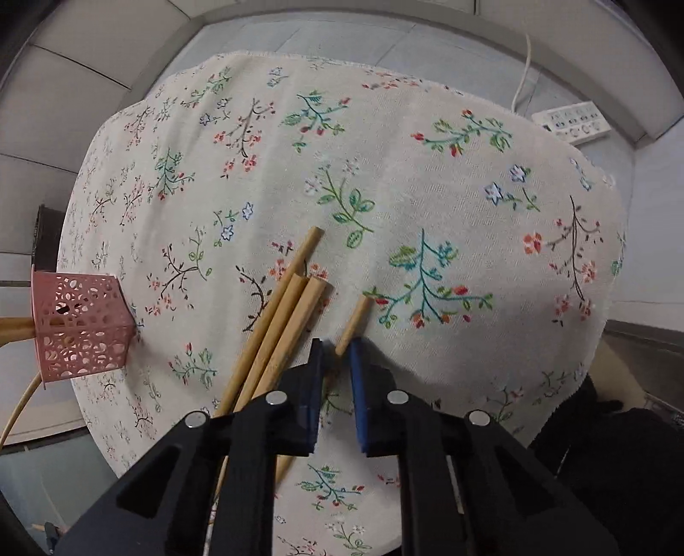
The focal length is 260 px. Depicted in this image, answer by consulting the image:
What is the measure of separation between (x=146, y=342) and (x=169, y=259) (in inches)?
3.09

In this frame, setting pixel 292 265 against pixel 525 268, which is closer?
pixel 525 268

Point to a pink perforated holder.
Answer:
[78,324]

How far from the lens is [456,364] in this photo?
107mm

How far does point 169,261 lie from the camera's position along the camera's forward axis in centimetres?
16.4

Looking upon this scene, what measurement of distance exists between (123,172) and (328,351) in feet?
0.970

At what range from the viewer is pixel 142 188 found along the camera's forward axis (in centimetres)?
18.3

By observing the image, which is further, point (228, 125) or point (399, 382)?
point (228, 125)

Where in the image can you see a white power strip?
(570, 122)

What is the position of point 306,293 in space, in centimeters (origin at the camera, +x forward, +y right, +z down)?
(12.7, -1.5, 0.5)

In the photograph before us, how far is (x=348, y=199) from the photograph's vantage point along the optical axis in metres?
0.125

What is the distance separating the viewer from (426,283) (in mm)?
112

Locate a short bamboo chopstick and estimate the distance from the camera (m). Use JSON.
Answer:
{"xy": [353, 318], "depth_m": 0.121}

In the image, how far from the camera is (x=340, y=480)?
122mm

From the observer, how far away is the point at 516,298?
0.099m

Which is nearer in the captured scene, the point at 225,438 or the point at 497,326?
the point at 225,438

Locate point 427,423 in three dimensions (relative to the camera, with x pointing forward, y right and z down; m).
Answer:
(0.062, 0.024, 0.038)

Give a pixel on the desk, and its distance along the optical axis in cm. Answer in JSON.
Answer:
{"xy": [427, 179], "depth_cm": 11.2}

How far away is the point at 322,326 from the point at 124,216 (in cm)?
23.5

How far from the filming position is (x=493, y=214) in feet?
0.336

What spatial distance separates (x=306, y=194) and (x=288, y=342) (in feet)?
0.251
